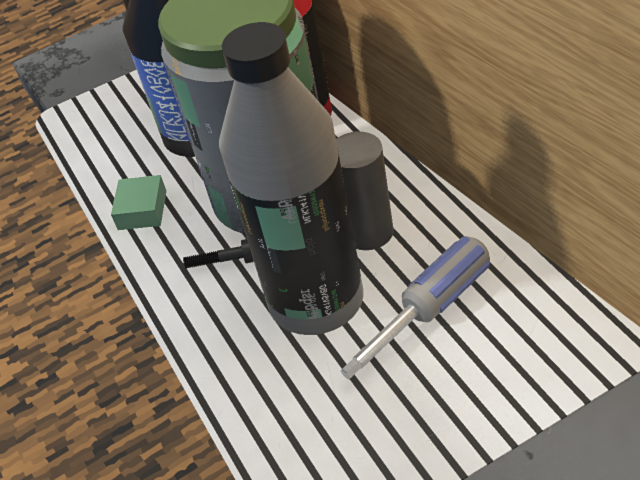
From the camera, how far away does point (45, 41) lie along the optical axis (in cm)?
211.3

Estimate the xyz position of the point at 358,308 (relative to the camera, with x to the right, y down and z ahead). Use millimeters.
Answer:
(23, 40, 558)

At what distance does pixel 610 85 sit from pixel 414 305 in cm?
16.6

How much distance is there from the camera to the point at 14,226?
1.707 metres

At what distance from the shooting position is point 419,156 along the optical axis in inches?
24.97

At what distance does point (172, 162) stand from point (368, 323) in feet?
0.692

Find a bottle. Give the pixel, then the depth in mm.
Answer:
(288, 186), 465 mm

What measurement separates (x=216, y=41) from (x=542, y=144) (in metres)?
0.183

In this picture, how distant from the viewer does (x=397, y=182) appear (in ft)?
2.058

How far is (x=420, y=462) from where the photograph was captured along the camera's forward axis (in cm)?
48.5

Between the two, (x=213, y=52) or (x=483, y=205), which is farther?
(x=483, y=205)

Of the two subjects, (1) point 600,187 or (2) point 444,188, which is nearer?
(1) point 600,187

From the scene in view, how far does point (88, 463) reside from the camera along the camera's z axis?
1.340m

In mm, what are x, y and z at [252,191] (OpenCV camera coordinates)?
(-34, -24, 471)

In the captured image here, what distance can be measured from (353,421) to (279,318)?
8.0cm

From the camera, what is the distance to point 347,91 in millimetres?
675

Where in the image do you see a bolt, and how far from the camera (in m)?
(220, 256), 0.591 m

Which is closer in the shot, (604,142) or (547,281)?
(604,142)

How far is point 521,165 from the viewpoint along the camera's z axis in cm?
53.4
